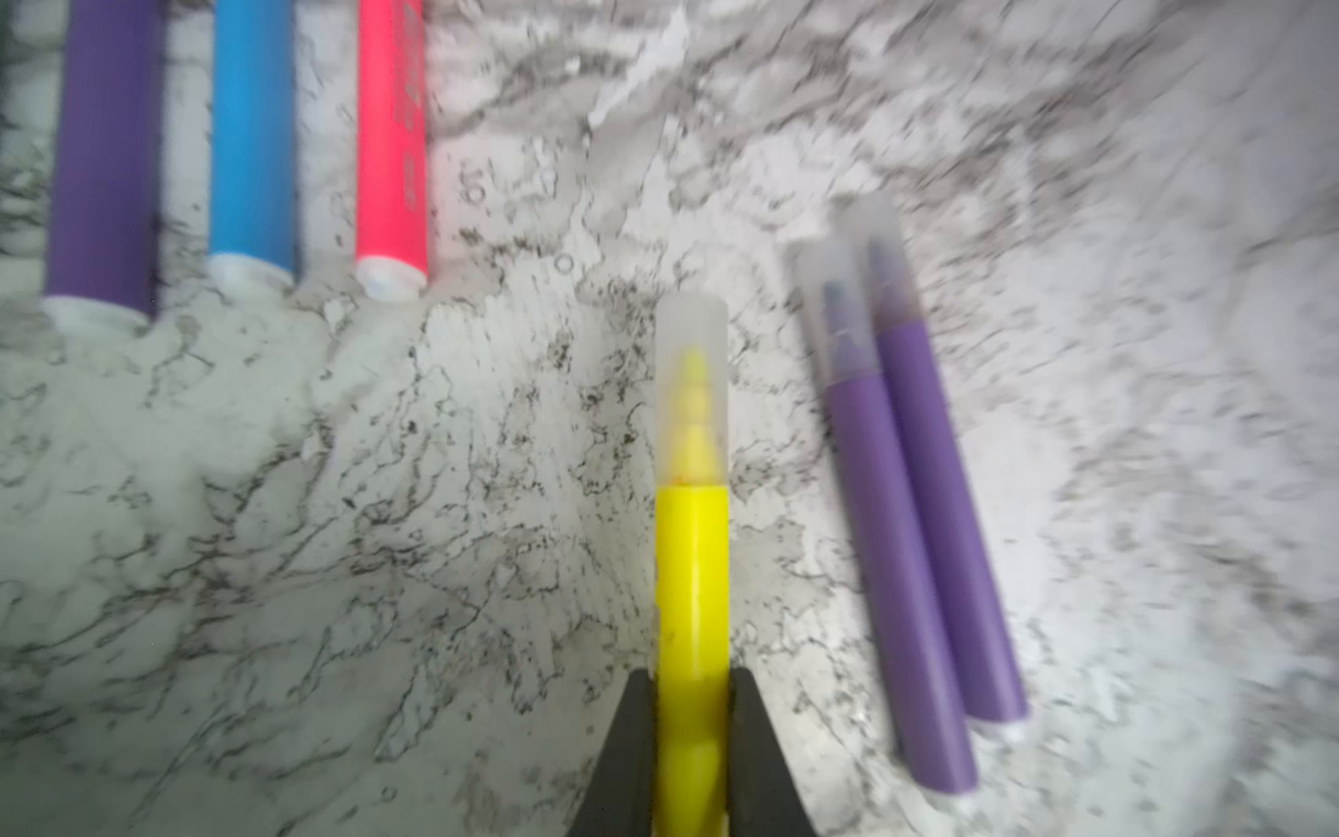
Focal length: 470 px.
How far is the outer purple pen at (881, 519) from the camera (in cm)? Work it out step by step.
Real size ≈ 1.5 cm
Edge pixels: (853, 526), (916, 511)
Size in pixels = √((916 − 853)² + (526 − 511)²) = 65 px
Depth = focal length × real size ÷ size in pixels = 470 × 1.5 ÷ 65 = 10.8 cm
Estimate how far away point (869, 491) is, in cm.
11.8
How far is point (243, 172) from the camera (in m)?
0.112
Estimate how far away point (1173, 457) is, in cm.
14.1
